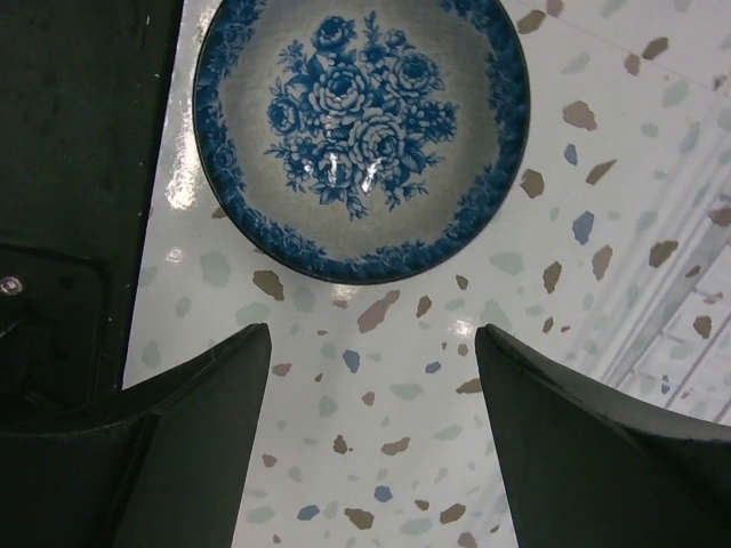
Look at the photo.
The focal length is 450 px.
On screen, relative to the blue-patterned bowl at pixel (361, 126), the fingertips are lower.
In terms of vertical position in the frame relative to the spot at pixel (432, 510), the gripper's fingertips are further up.
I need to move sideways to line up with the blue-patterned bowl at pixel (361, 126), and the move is 0.005 m to the left.
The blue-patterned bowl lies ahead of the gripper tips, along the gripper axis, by 0.101 m.
